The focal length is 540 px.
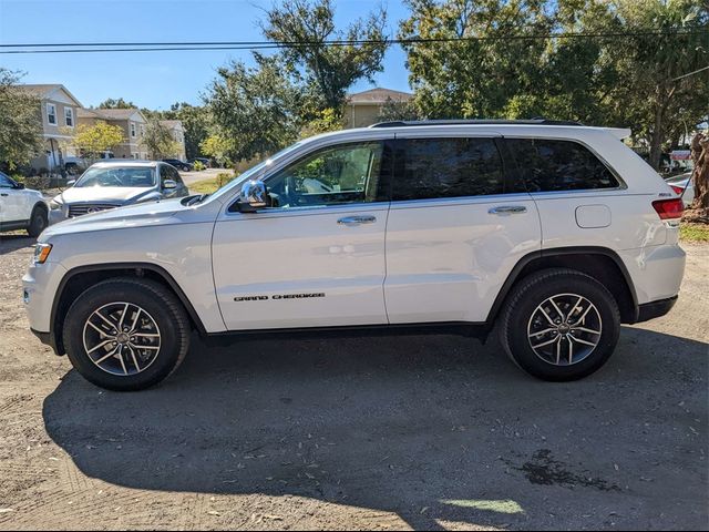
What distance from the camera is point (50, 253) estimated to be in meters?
3.97

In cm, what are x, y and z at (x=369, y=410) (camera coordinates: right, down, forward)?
(11, 103, 382)

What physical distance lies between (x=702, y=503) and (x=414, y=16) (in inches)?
1129

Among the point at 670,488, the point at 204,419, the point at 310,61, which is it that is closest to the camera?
the point at 670,488

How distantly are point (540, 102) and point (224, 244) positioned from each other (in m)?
20.4

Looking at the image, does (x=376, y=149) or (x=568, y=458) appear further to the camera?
(x=376, y=149)

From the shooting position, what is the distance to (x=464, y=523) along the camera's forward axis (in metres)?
2.63

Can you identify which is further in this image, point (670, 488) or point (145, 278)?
point (145, 278)

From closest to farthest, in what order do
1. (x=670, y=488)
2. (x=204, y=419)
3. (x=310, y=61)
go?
1. (x=670, y=488)
2. (x=204, y=419)
3. (x=310, y=61)

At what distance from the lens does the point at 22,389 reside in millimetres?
4227

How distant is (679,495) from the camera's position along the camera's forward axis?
2811 mm

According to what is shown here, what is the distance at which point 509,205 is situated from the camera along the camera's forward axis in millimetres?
3996

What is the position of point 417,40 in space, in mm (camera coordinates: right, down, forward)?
(2818, -10151, 24141)

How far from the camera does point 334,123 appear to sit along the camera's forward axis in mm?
22047

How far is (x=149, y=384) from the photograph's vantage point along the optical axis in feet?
13.4

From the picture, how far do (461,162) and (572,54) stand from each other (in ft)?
72.2

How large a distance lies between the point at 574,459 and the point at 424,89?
24724mm

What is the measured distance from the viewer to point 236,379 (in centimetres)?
435

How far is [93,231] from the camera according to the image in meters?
3.95

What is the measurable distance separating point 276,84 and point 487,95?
9640mm

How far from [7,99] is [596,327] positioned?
1376 inches

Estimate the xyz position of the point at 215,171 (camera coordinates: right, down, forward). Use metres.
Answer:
(-17.46, -11.89, 67.31)

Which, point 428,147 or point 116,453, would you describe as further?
point 428,147
